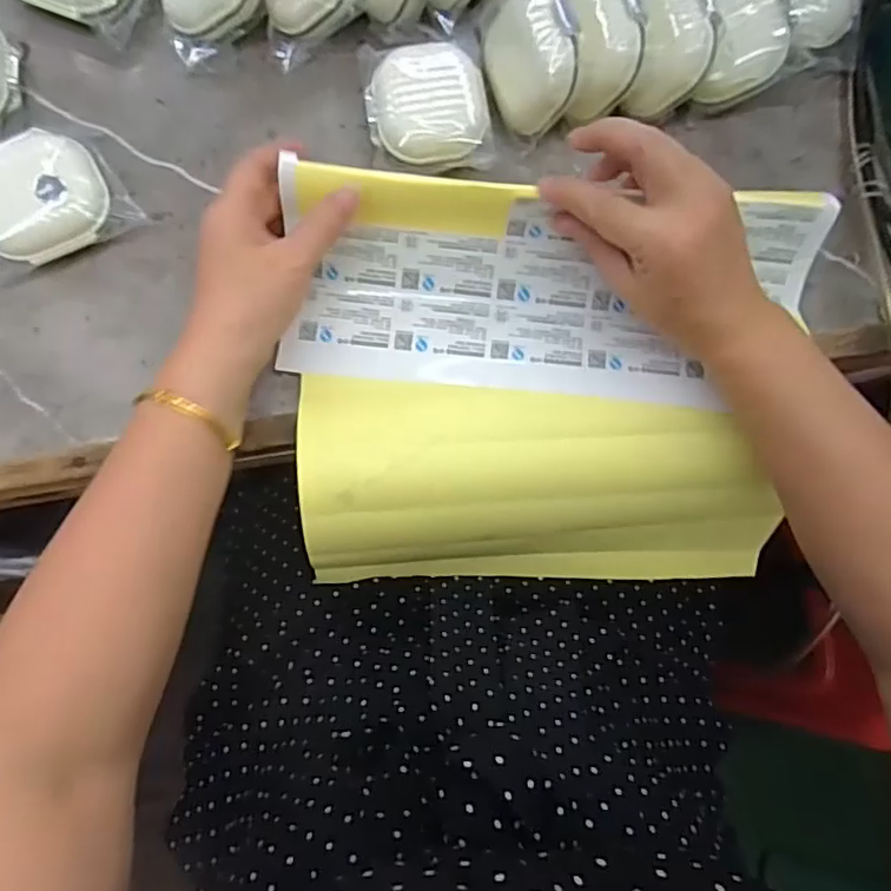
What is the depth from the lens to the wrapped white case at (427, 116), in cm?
41.9
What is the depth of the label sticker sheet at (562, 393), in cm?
42.2
